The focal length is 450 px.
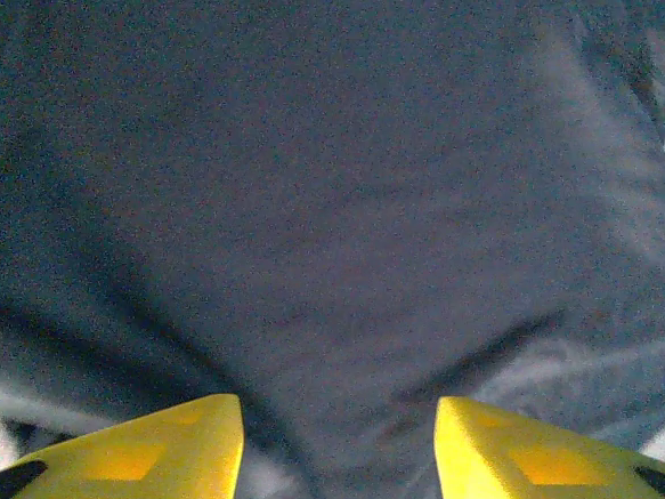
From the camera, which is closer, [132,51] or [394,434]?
[132,51]

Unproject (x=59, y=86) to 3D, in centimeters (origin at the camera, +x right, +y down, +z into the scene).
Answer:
(-9.7, -5.8, 15.8)

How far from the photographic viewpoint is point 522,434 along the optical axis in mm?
71

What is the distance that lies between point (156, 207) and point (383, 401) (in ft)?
0.618

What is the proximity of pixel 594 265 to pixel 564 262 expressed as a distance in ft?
0.105

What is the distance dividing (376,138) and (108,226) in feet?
0.408

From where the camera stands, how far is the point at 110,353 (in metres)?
0.206

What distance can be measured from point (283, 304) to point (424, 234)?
8.5cm

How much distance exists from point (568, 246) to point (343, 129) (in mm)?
182

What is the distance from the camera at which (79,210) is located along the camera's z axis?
0.581 feet

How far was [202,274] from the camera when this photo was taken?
20.7 cm

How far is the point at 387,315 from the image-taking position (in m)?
0.258

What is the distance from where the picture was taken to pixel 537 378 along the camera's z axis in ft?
1.121

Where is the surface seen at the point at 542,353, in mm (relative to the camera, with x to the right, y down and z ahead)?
(157, 78, 329)

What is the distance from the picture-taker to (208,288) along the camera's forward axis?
0.691 ft

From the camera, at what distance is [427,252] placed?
25.0 cm

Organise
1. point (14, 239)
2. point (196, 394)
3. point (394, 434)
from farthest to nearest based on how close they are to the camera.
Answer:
1. point (394, 434)
2. point (196, 394)
3. point (14, 239)

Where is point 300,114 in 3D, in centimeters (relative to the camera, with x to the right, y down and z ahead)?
(-1.4, -5.8, 19.3)

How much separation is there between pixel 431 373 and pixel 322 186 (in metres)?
0.157

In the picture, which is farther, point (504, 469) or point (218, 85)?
point (218, 85)

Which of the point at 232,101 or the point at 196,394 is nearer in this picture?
the point at 232,101

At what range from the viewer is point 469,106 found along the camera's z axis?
0.724 ft

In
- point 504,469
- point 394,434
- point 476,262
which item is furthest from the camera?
point 394,434
